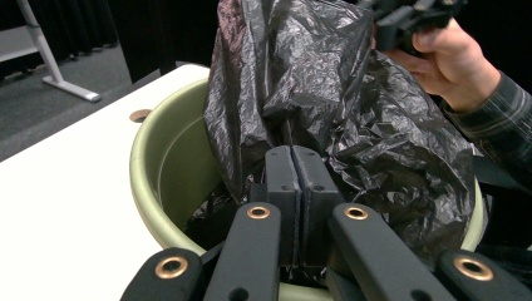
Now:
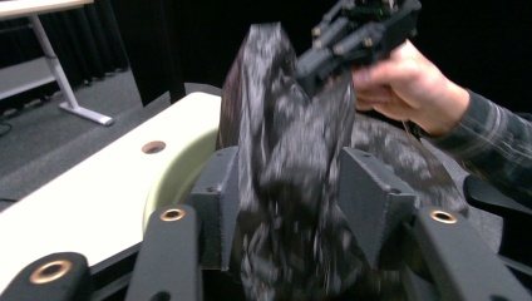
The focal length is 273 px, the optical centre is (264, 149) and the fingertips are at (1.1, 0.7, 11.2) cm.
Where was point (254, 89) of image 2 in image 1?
[254, 15]
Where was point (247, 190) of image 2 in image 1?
[253, 116]
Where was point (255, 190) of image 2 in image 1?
[261, 117]
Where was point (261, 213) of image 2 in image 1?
[269, 142]
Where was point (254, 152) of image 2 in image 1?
[255, 81]
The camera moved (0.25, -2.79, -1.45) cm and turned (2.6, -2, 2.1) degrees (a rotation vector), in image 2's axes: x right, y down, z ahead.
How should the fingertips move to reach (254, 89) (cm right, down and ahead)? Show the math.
Same point in image 1: (254, 15)
Lens distortion: small
Without the rotation = (254, 15) rotated by (-2.6, 2, -2.1) degrees = (259, 30)
Disparity in y = 30 − 89 = -59 px
Pixels from centre = 30 − 149 = -119 px
Depth = (focal length × move down − pixels from centre × move ahead) ÷ disparity = (273 × (-2.79) − (-119) × (-1.45)) ÷ (-59) = (-761.67 − 172.55) ÷ (-59) = -934.22 ÷ (-59) = 15.8 cm
Right of the camera = (x − centre x) × depth ÷ focal length = (254 − 264) × 15.8 ÷ 273 = -0.6 cm
Down from the camera = (y − centre y) × depth ÷ focal length = (89 − 149) × 15.8 ÷ 273 = -3.5 cm
From the fingertips = (right, down, depth) − fingertips = (-0.6, -3.5, 15.8) − (1.1, 0.7, 11.2) = (-1.7, -4.2, 4.6) cm
Between the fingers? no
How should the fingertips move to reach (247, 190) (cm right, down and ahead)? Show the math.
Same point in image 1: (253, 116)
Lens distortion: small
Without the rotation = (253, 116) rotated by (-2.6, 2, -2.1) degrees = (262, 129)
Disparity in y = 129 − 190 = -61 px
Pixels from centre = 129 − 149 = -20 px
Depth = (focal length × move down − pixels from centre × move ahead) ÷ disparity = (273 × (-2.79) − (-20) × (-1.45)) ÷ (-61) = (-761.67 − 29) ÷ (-61) = -790.67 ÷ (-61) = 13.0 cm
Right of the camera = (x − centre x) × depth ÷ focal length = (247 − 264) × 13.0 ÷ 273 = -0.8 cm
Down from the camera = (y − centre y) × depth ÷ focal length = (190 − 149) × 13.0 ÷ 273 = 2.0 cm
From the fingertips = (right, down, depth) − fingertips = (-0.8, 2.0, 13.0) − (1.1, 0.7, 11.2) = (-1.9, 1.3, 1.8) cm
Between the fingers? maybe
